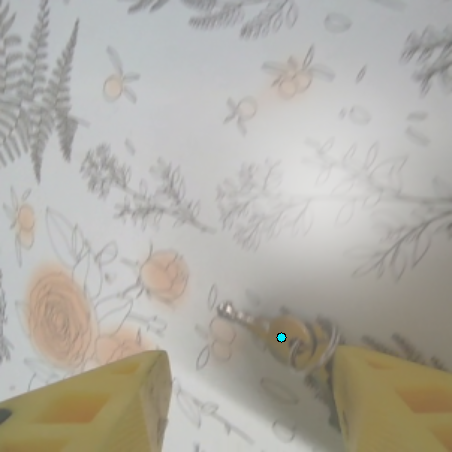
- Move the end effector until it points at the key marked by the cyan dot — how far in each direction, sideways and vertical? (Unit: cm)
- 0.8 centimetres to the right; 0.1 centimetres up
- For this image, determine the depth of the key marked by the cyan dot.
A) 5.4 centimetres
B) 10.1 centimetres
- B
